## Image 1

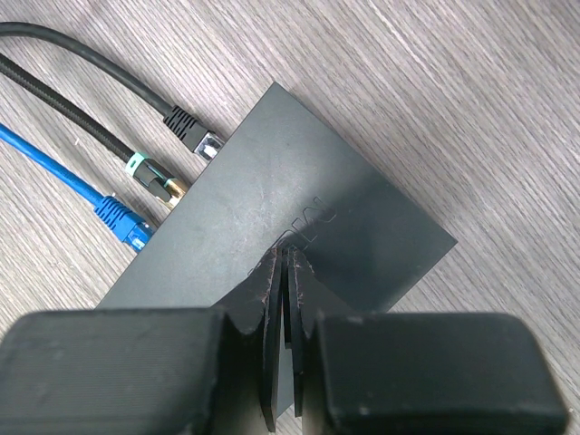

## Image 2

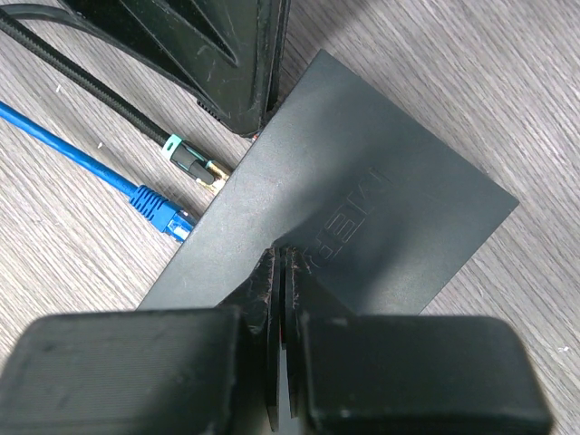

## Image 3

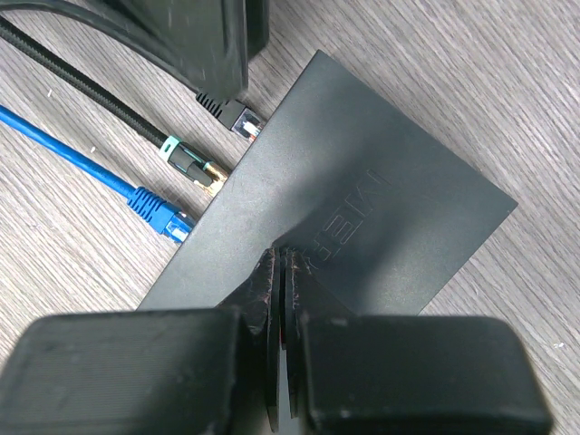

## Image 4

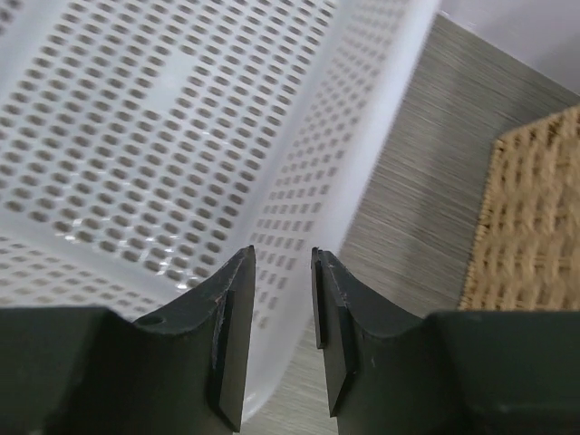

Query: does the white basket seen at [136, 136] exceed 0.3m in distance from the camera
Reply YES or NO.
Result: NO
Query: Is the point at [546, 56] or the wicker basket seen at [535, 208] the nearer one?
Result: the wicker basket seen at [535, 208]
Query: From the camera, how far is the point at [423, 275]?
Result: 0.283m
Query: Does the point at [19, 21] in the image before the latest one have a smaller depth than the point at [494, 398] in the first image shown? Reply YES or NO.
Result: NO
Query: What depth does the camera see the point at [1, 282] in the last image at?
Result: 0.180m
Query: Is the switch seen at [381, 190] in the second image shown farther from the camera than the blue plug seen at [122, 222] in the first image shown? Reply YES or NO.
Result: NO
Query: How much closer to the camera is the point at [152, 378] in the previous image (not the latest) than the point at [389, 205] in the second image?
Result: 0.111m
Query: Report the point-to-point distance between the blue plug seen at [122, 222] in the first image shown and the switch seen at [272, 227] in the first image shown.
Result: 0.076m
